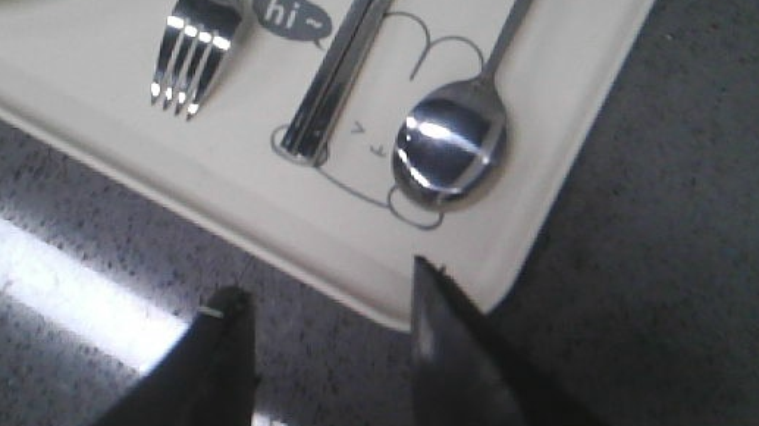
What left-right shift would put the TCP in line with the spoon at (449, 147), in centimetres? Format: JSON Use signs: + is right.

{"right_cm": 4.0}

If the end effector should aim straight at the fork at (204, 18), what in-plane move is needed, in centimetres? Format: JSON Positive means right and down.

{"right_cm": -4.6, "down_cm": -2.1}

